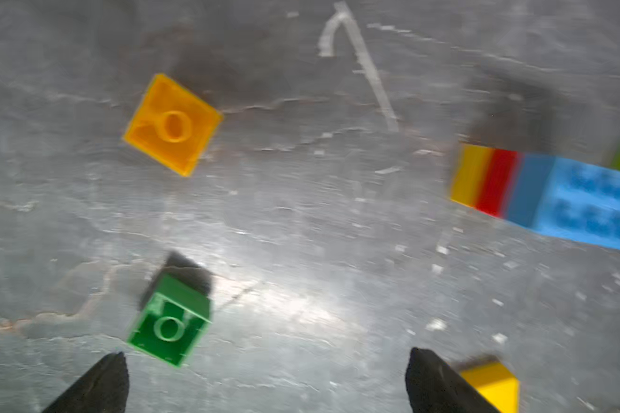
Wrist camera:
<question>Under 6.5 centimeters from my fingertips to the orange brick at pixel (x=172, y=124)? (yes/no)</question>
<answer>No.</answer>
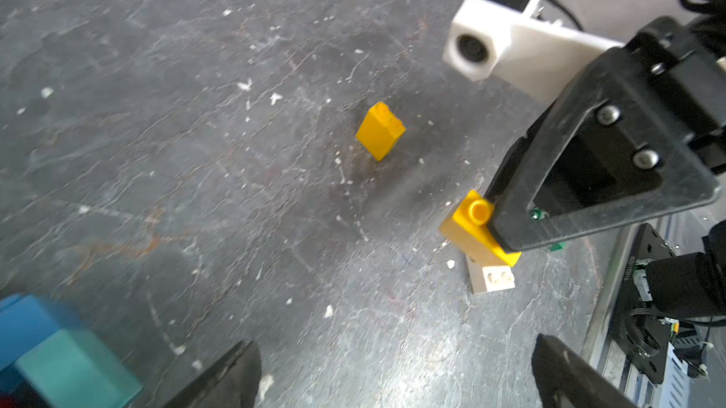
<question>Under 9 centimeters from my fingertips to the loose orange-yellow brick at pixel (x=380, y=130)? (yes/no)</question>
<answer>No.</answer>
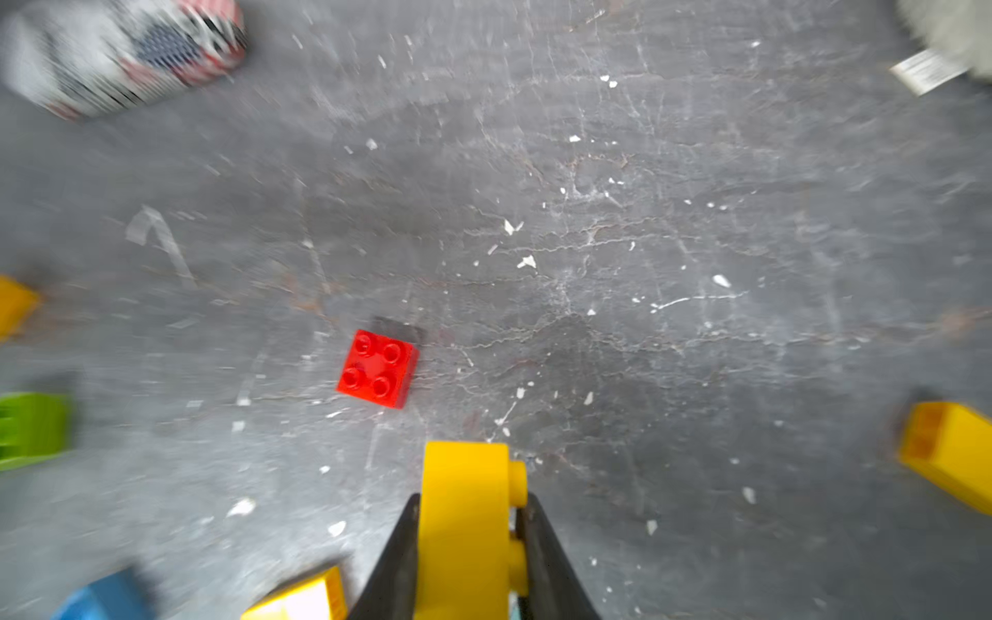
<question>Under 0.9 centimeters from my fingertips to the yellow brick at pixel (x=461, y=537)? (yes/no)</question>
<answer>No.</answer>
